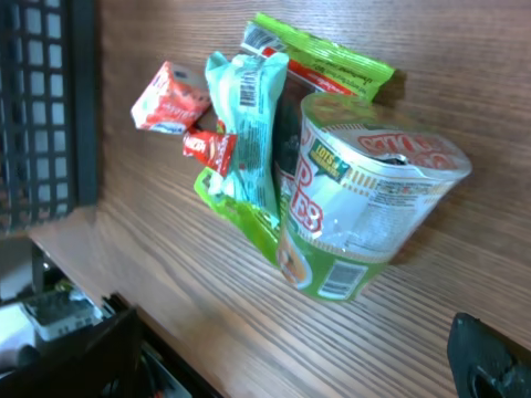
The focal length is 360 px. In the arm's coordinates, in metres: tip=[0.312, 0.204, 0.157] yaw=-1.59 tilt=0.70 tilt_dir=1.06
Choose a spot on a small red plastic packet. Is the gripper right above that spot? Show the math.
Small red plastic packet: at (210, 145)
Going straight down, the gripper lands at: (452, 228)
Gap right in the picture: about -0.185 m
Gap up in the picture: about 0.053 m
Picture right, in the arm's axes = (cos(yaw), sin(yaw)) = (cos(-1.59), sin(-1.59)) = (-0.019, -1.000)
Picture up, in the arm's axes = (-sin(yaw), cos(yaw)) = (1.000, -0.019)
Move = gap right * picture right + gap up * picture up = -0.185 * (-0.019, -1.000) + 0.053 * (1.000, -0.019) = (0.057, 0.184) m
Goal = tip + move = (0.312, 0.204) + (0.057, 0.184) = (0.369, 0.388) m
Distance to move = sqrt(0.057^2 + 0.184^2) = 0.193 m
Lined up (within 0.02 m)? 0.193 >= 0.02, so no
